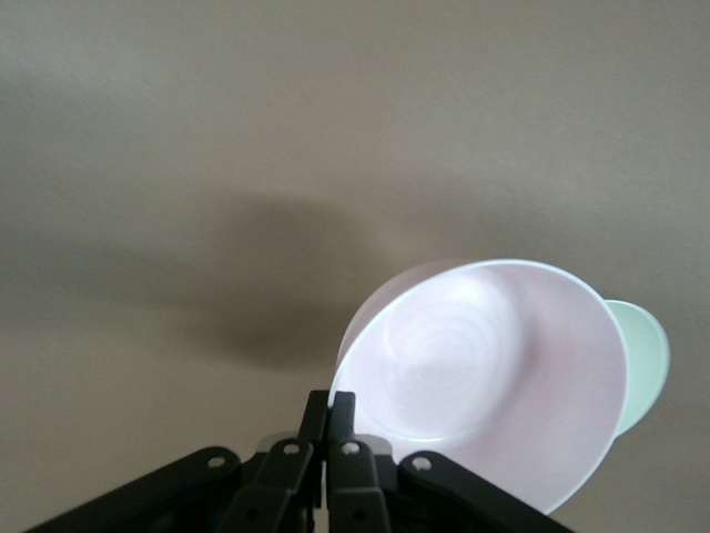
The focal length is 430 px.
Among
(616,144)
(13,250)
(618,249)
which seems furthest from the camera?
(618,249)

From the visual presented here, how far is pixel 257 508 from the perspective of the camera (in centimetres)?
8.7

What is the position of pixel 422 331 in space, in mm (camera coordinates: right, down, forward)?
(31, 29, 209)

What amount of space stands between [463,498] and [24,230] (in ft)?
0.941

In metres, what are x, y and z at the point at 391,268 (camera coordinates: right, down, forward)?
(0.022, -0.002, 0.295)

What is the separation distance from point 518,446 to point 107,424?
26.9 centimetres

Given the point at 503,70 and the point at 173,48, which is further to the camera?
the point at 503,70

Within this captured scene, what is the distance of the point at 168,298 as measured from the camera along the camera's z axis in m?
0.280

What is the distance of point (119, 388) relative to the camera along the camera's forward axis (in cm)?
29.1

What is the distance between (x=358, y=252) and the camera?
29.0 centimetres

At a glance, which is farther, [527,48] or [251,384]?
[251,384]

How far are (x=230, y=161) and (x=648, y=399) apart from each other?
0.356m

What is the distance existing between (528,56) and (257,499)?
0.290 m

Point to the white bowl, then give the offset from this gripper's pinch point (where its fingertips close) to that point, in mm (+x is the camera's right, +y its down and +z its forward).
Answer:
[499,378], offset (81, -9, 51)

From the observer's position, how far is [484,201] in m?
0.292

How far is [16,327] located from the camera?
27.1cm

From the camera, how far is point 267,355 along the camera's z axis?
300mm

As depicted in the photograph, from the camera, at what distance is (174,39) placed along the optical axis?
0.794 ft
